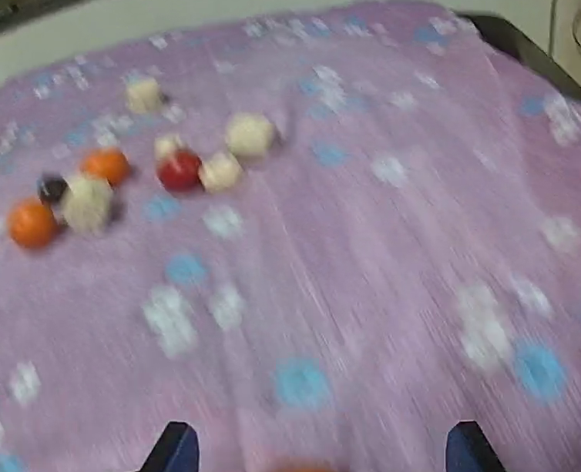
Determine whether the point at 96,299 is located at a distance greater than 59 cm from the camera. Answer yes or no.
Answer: no
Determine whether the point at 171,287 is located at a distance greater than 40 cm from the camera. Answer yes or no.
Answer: no
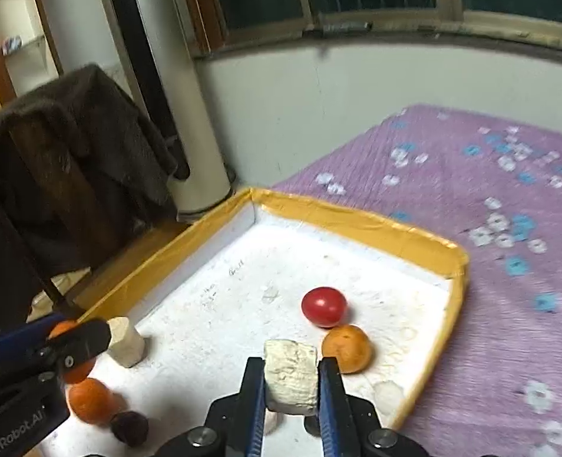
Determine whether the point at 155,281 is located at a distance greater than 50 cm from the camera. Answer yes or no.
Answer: no
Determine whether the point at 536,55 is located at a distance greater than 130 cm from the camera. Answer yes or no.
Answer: no
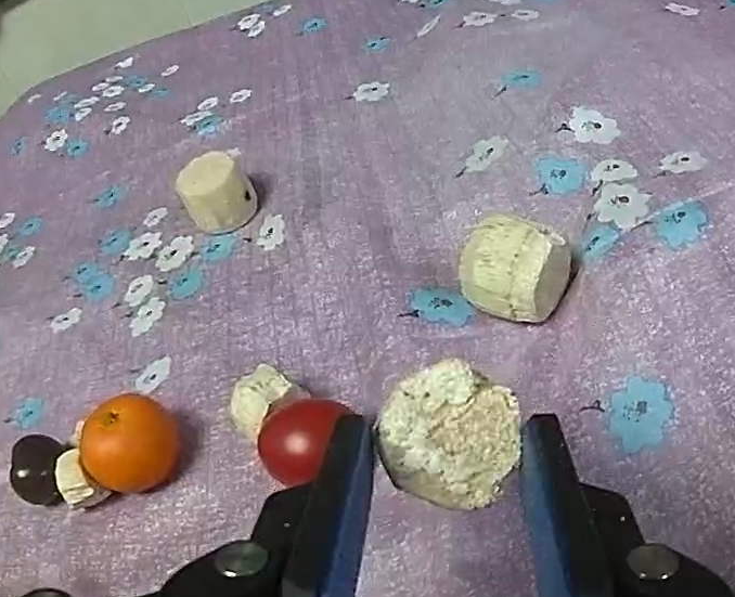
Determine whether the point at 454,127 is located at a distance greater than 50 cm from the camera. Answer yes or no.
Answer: no
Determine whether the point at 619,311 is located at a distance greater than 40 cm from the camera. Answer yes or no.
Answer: no
